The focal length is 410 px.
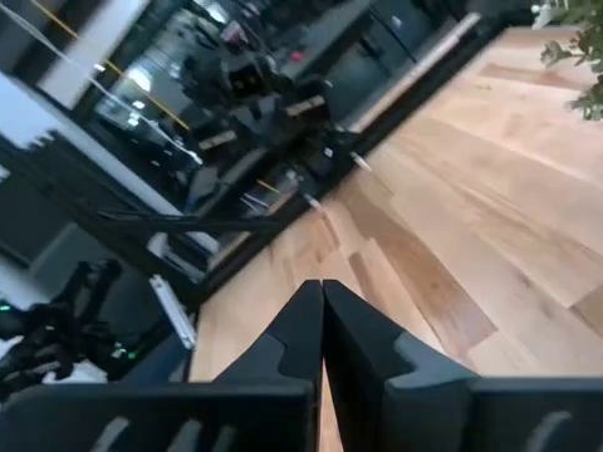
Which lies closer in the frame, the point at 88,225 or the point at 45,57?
the point at 88,225

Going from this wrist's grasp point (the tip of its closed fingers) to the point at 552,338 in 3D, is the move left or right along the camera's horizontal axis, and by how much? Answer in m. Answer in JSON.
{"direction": "right", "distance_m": 0.164}

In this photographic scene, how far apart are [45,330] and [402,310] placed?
0.644 m

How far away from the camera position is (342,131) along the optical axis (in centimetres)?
77.5

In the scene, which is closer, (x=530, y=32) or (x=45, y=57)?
(x=530, y=32)

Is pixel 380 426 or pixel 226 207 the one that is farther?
pixel 226 207

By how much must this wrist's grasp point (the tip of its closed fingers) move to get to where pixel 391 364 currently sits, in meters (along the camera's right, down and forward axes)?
(0.007, 0.002, -0.047)

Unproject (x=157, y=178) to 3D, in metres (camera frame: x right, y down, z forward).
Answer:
(-1.222, -0.400, 3.415)

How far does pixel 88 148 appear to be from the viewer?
3.177 m

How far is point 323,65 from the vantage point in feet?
3.341

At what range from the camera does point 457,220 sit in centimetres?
43.2

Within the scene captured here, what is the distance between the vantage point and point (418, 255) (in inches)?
17.26

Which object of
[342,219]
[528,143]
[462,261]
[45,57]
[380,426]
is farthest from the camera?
[45,57]

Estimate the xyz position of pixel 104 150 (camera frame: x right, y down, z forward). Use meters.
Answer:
(-1.601, -0.619, 3.250)

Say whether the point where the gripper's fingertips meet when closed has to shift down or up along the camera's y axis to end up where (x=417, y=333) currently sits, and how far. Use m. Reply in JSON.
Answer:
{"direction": "down", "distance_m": 0.077}

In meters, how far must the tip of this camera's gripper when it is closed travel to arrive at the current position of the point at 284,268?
0.541

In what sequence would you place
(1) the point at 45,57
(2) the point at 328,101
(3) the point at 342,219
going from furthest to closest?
(1) the point at 45,57
(3) the point at 342,219
(2) the point at 328,101

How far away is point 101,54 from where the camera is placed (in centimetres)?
293.9

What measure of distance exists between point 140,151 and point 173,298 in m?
2.890

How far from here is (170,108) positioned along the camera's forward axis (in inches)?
126.39

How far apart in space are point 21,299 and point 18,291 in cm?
5.6

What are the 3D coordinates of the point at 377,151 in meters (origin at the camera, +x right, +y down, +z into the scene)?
(0.128, -0.127, 0.697)

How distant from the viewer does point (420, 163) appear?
1.860 feet

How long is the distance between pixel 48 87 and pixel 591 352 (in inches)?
142.34

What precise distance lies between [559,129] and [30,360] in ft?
2.681

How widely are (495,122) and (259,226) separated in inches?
16.55

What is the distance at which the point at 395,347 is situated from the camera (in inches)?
2.68
